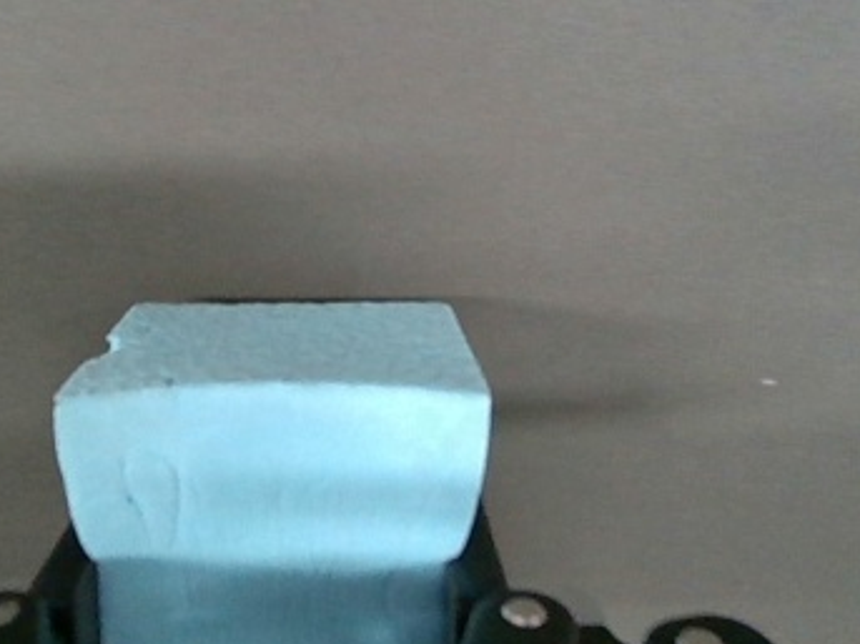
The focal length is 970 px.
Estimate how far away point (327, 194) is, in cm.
18.4
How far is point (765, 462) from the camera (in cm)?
19.3
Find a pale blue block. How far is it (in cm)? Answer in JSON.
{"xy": [274, 462], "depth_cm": 13.4}
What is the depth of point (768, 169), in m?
0.180
